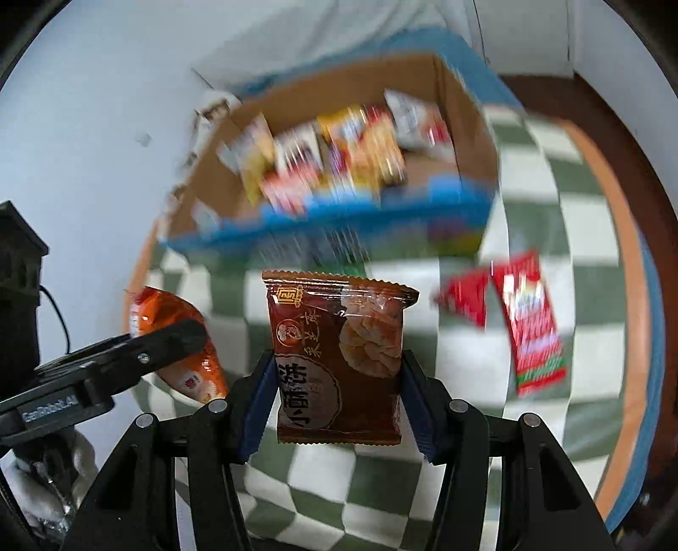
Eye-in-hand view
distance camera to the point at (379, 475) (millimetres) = 265
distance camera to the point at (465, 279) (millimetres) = 272
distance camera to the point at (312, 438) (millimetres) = 107
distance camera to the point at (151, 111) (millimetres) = 1082
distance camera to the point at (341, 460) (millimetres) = 288
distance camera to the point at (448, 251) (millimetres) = 272
